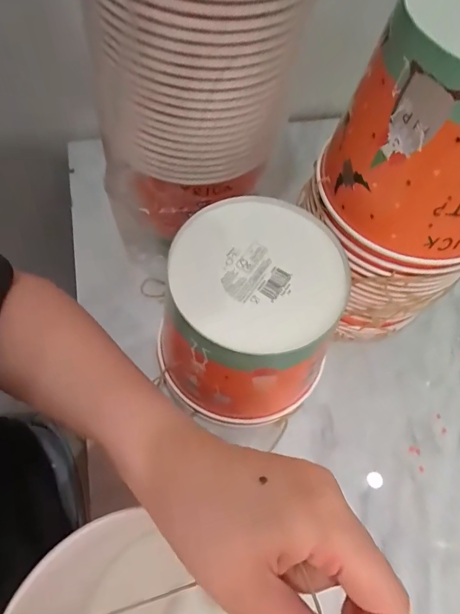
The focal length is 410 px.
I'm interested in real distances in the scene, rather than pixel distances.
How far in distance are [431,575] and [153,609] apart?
9.46 inches

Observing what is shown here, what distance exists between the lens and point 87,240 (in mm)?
586

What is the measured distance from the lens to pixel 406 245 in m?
0.31

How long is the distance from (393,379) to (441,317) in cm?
10.1

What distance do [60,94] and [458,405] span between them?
1.946 feet

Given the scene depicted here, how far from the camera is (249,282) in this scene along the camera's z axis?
0.976ft

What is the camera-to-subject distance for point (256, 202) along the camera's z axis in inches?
12.83

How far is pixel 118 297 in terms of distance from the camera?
46.6 cm

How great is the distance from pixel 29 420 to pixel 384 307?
1.329 feet

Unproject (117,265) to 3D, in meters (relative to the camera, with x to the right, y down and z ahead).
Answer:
(-0.170, -0.062, 0.623)

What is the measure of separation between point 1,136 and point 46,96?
0.19 meters

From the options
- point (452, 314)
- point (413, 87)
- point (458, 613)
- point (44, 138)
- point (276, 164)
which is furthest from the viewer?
point (44, 138)

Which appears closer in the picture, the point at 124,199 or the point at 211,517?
the point at 211,517

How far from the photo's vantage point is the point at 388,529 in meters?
0.37

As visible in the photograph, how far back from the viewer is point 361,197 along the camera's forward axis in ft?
0.99

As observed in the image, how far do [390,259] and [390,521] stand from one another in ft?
0.79

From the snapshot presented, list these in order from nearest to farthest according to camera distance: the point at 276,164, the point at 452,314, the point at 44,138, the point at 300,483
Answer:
the point at 300,483 < the point at 452,314 < the point at 276,164 < the point at 44,138

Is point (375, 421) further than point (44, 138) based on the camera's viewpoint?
No

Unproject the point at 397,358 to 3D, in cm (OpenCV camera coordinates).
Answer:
(18.1, 5.6, 44.3)

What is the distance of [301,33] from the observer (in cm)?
29.7

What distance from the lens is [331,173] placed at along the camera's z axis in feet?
1.07

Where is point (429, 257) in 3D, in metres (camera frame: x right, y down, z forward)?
(0.153, -0.038, 0.313)

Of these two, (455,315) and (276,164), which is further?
(276,164)
